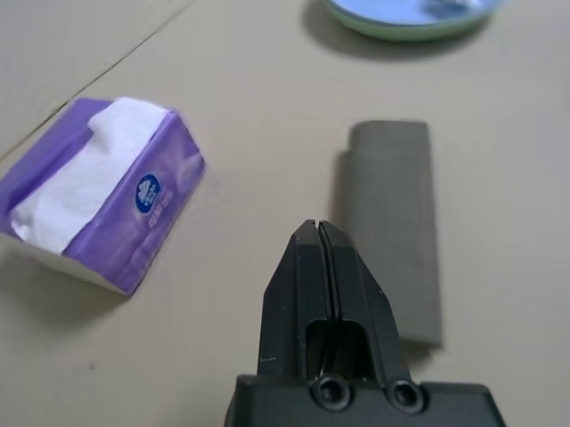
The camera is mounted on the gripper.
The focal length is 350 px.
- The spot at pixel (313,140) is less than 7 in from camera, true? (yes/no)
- No.
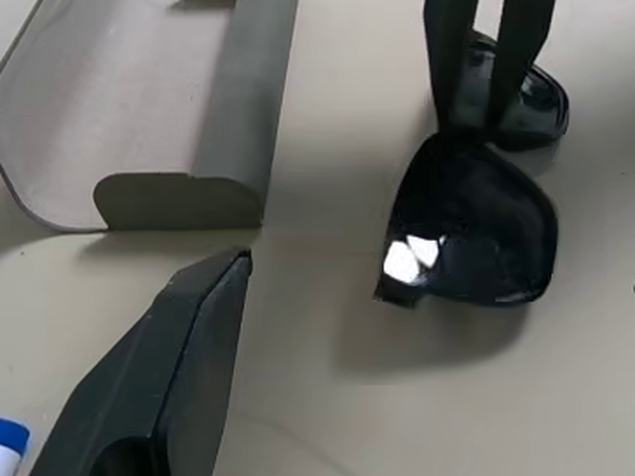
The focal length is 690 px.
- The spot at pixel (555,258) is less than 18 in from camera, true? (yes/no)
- Yes.
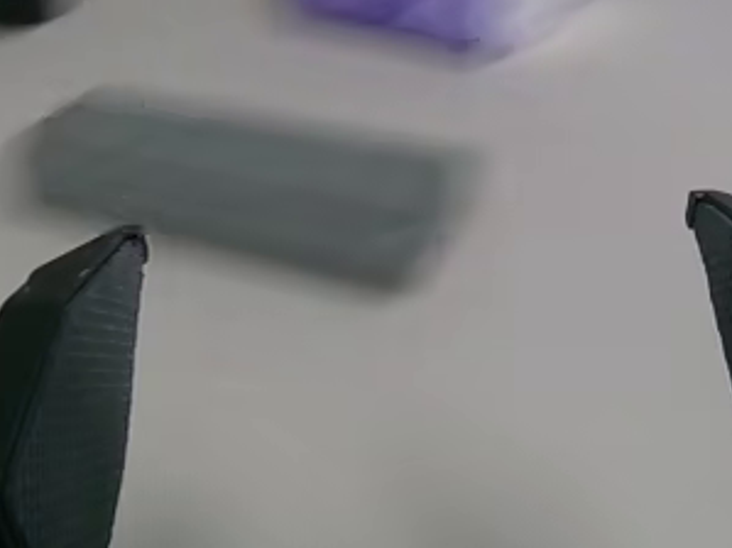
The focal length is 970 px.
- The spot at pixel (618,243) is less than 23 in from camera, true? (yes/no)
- Yes.
